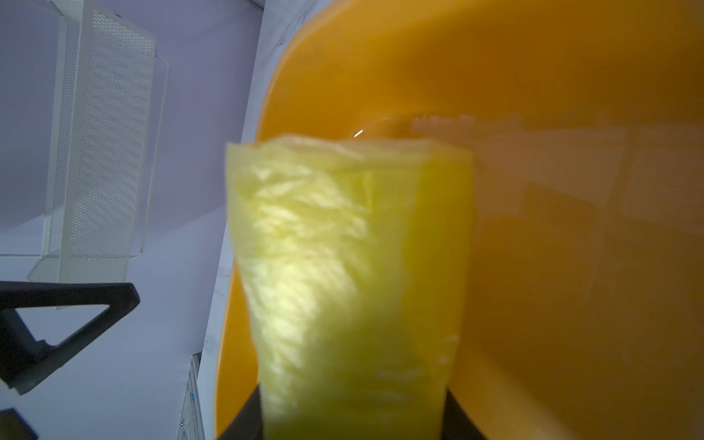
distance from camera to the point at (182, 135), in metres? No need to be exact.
0.44
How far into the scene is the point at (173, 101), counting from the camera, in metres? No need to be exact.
0.42
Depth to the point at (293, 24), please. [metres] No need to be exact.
0.32
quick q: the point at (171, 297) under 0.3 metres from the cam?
Nope
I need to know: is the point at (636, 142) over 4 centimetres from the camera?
Yep
